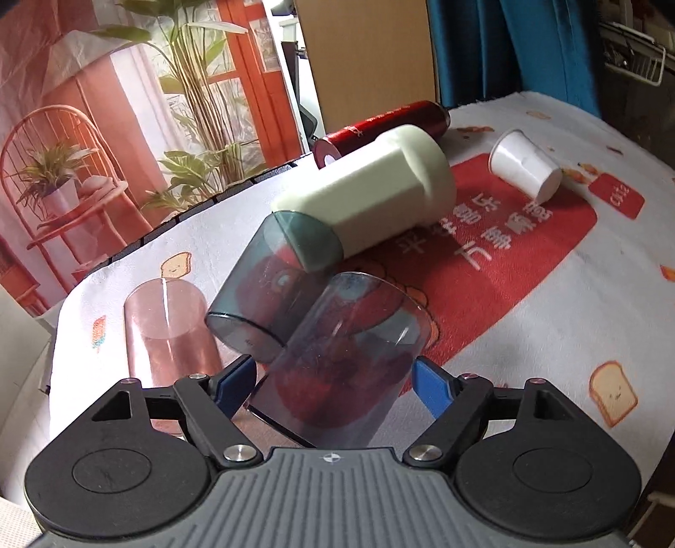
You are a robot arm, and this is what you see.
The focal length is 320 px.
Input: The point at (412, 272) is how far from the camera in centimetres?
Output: 24.4 centimeters
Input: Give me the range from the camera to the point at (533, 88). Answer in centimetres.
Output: 49.5 centimeters
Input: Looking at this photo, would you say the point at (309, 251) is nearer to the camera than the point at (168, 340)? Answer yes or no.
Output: no
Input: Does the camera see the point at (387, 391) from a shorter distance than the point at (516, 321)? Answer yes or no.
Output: yes
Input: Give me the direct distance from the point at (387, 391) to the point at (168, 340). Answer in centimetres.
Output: 12.5 centimeters
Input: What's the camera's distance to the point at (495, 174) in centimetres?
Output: 30.0 centimeters
